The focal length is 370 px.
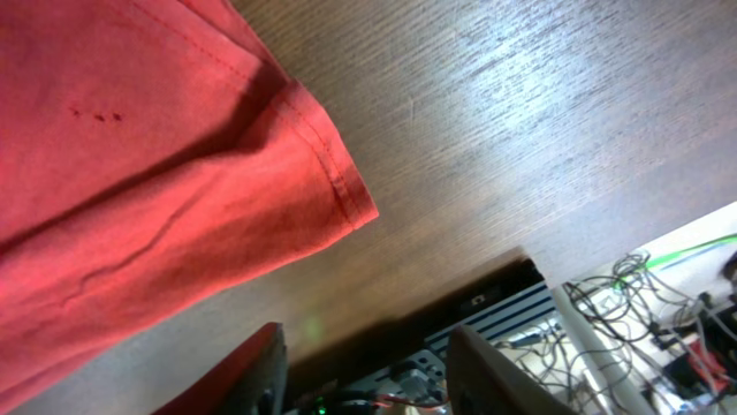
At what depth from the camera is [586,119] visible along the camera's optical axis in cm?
20.5

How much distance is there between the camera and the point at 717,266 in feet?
6.770

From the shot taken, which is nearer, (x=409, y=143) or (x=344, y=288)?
(x=409, y=143)

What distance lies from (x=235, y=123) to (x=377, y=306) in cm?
17.9

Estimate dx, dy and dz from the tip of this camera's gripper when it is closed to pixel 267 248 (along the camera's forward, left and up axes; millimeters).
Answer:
(86, 47, 14)

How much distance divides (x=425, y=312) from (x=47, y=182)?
0.253 meters

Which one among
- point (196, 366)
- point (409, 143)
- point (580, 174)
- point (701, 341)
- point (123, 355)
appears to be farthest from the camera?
point (701, 341)

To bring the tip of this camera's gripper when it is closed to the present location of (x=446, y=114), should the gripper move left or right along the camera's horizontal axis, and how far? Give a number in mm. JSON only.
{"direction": "right", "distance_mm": 40}

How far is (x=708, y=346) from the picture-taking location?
2.278 metres

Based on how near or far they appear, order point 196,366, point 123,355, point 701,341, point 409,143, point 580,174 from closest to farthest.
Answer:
point 409,143
point 580,174
point 123,355
point 196,366
point 701,341

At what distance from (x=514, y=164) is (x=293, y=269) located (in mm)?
147

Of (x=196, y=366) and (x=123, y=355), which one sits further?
(x=196, y=366)

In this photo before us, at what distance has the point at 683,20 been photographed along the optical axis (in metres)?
0.177

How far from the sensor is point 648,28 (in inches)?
6.94

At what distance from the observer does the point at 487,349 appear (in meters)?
0.077

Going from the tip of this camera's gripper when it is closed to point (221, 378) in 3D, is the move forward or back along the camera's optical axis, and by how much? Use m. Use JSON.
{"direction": "back", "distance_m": 0.031}

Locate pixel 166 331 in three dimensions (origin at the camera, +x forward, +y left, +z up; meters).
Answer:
(0.248, 0.133, -0.084)

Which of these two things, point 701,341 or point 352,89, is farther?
point 701,341

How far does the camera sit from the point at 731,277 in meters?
2.167

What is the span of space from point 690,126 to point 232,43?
10.37 inches

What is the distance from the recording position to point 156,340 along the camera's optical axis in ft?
0.827

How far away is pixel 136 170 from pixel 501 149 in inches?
7.07

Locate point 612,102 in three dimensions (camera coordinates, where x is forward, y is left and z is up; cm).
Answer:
(20.1, -13.4, 5.7)

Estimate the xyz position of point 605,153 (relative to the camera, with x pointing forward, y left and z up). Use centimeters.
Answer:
(22.6, -14.6, 3.2)

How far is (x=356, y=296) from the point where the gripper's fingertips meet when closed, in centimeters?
17.5

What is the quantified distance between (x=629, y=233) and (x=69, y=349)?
1.287 ft

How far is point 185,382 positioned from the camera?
0.966ft
